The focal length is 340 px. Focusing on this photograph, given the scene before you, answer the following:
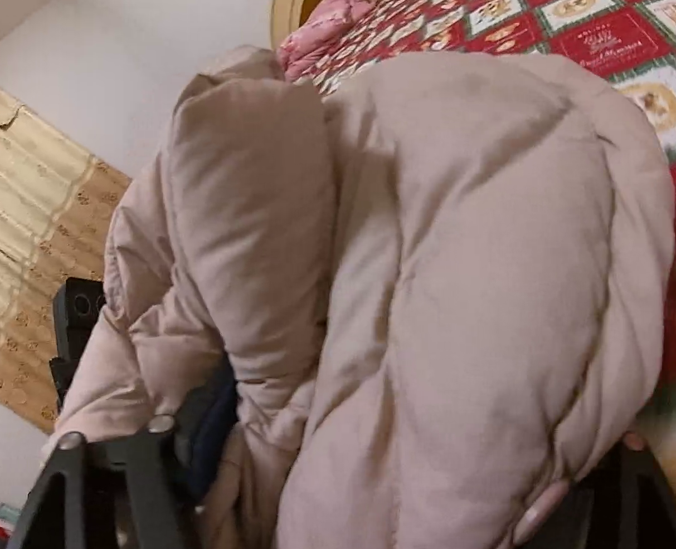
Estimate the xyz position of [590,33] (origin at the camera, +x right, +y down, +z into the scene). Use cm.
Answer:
(19.6, -18.9, 15.7)

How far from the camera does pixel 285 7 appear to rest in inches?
54.82

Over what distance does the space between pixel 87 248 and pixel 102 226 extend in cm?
15.5

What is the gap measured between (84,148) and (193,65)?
0.94m

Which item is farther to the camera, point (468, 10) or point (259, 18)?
point (259, 18)

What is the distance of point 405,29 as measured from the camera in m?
0.51

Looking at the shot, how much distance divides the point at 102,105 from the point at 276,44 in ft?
3.73

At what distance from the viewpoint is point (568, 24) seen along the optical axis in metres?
0.18

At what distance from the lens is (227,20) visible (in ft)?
5.06

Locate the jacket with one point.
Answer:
(470, 307)

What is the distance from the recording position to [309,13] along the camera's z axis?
55.31 inches

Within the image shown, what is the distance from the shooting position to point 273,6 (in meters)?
1.40

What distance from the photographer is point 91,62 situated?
1.41m

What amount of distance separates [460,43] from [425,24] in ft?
0.68

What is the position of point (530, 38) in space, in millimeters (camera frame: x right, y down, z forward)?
(173, -215, 216)

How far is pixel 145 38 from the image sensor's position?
5.429ft

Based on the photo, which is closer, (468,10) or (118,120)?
(468,10)
